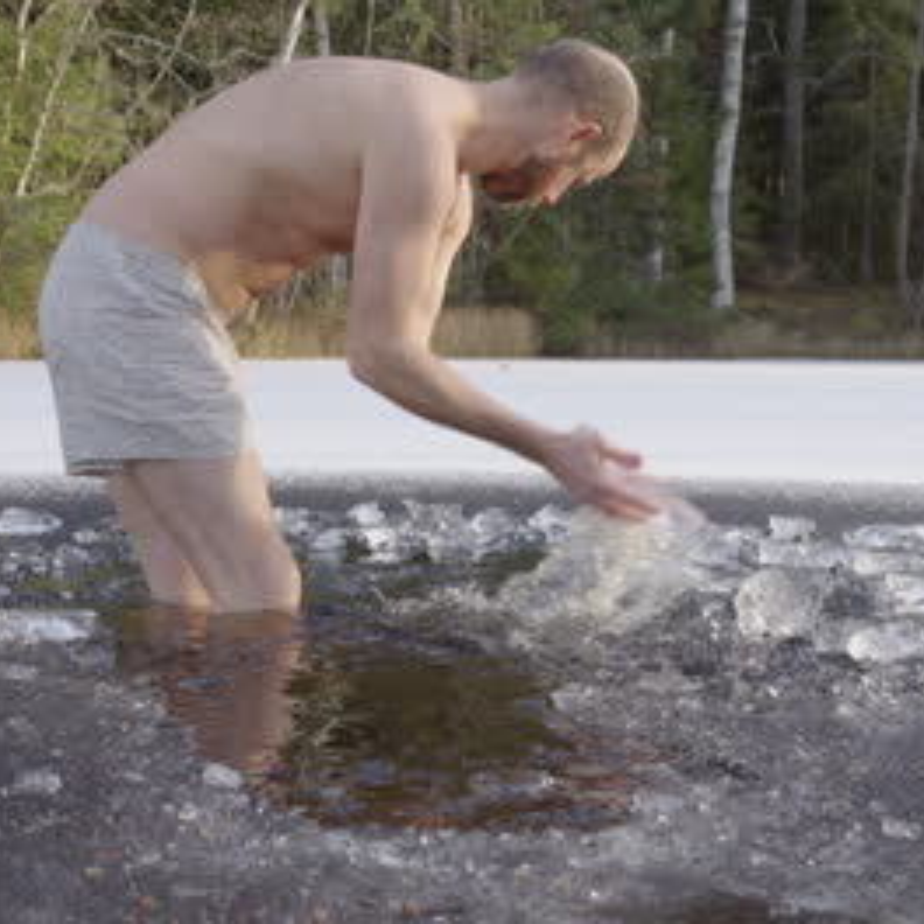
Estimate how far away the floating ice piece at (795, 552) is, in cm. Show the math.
Opposite edges: (756, 553), (846, 555)
True span ≈ 21.9 cm
Span in pixels = √((846 - 756)² + (555 - 553)²) = 90 px
Focal length ≈ 1830 px
Depth = focal length × true span / span in pixels = 1830 × 21.9 / 90 = 445.3 cm
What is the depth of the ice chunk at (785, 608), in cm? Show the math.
Opposite edges: (731, 597), (833, 597)
True span ≈ 18.9 cm
Span in pixels = 833 - 731 = 102 px
Depth = focal length × true span / span in pixels = 1830 × 18.9 / 102 = 339.1 cm
